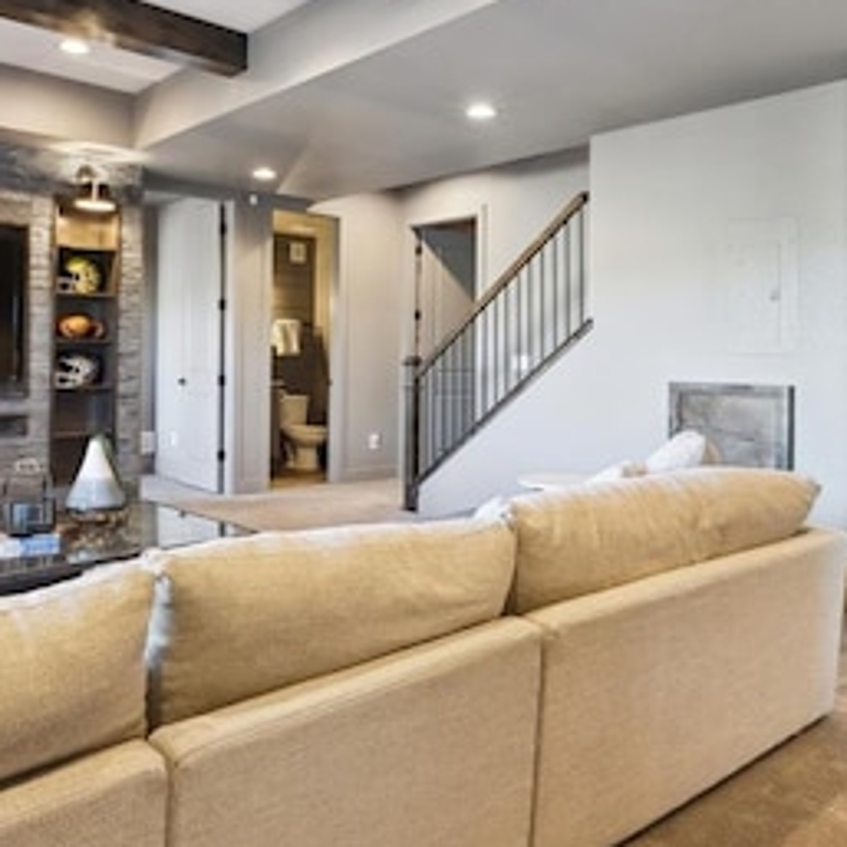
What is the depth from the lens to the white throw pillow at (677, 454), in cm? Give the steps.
Edge pixels: (641, 465), (713, 451)
Actual span parallel to the image plane: about 25.1 cm
Span in pixels = sqrt((713 - 641)^2 + (465 - 451)^2) = 73 px
Focal length: about 890 px
Depth = focal length * actual span / span in pixels = 890 * 25.1 / 73 = 306.0 cm
